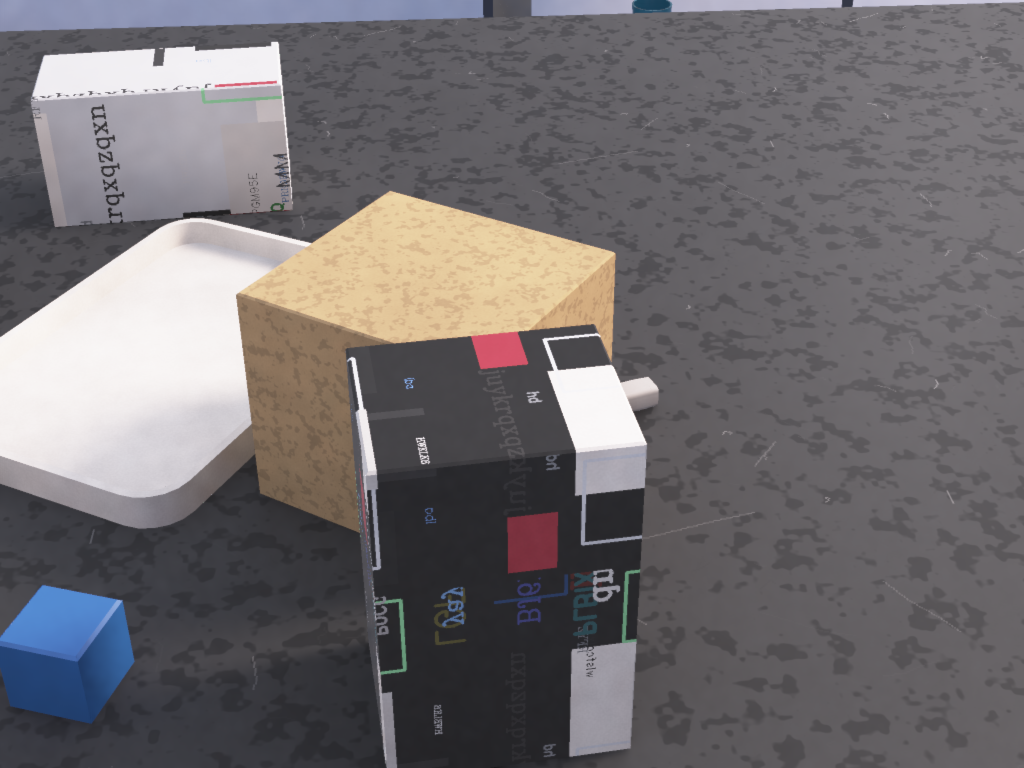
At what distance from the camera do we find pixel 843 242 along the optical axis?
0.761 metres

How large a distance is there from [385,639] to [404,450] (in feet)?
0.201

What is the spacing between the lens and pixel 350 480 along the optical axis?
55.6 centimetres

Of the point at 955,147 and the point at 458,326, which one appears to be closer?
the point at 458,326

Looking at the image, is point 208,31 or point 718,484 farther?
point 208,31

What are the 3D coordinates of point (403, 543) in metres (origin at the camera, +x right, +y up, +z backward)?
(-0.030, -0.044, -0.416)

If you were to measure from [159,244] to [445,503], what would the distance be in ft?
1.248

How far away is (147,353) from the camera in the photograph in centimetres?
67.1

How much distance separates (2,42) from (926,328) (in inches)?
25.44

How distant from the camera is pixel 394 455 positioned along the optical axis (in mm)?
407

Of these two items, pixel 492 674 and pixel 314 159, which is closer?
pixel 492 674

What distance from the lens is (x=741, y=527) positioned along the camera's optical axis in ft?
1.873

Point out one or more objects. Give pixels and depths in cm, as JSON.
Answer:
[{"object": "cube", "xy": [65, 653], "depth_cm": 47.4}]

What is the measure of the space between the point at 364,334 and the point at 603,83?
1.532 feet

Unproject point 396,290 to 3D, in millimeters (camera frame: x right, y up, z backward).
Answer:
(-41, 34, -540)

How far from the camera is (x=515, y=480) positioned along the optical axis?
0.411 m

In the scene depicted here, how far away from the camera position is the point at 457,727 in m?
0.459

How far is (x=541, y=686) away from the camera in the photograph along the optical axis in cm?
45.6
